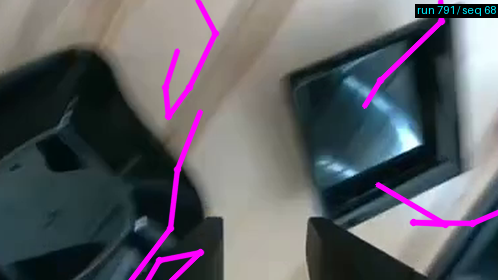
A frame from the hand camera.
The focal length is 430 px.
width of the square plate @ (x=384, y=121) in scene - 2.3 in
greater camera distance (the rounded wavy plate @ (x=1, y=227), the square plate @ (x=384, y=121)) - the square plate
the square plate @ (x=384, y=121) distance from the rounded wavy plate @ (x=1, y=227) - 5.1 in
